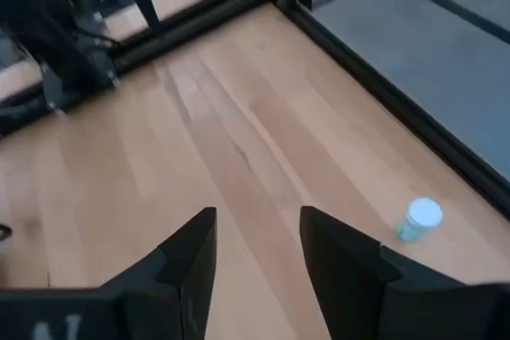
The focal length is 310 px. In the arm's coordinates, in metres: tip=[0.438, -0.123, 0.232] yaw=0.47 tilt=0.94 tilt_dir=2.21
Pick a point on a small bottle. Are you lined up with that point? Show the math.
Small bottle: pixel (423, 217)
Going straight down, the gripper lands at: (301, 308)
Gap right in the image ≈ 0.116 m
Gap up in the image ≈ 0.062 m
Image right, in the arm's axes = (cos(yaw), sin(yaw)) = (cos(0.47), sin(0.47)) = (0.892, 0.453)
Image up, in the arm's axes = (-sin(yaw), cos(yaw)) = (-0.453, 0.892)
Move = gap right × image right + gap up × image up = 0.116 × (0.892, 0.453) + 0.062 × (-0.453, 0.892) = (0.075, 0.108) m
New position = tip + move = (0.438, -0.123) + (0.075, 0.108) = (0.513, -0.015) m
Length of the move = √(0.075² + 0.108²) = 0.131 m
Lined up (within 0.02 m)? 0.131 ≥ 0.02, so no
